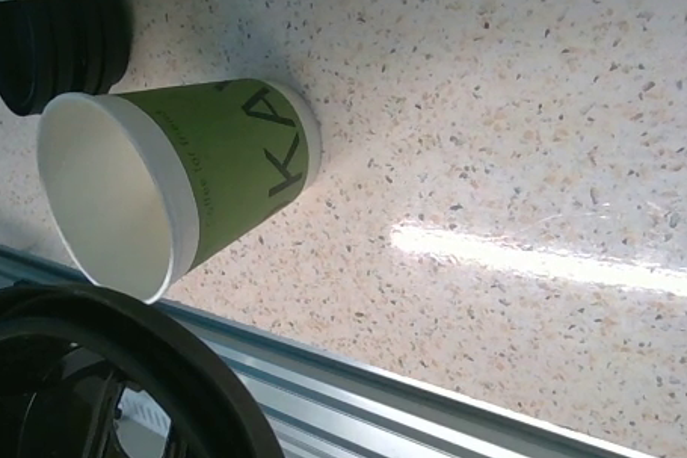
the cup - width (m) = 0.08
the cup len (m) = 0.12
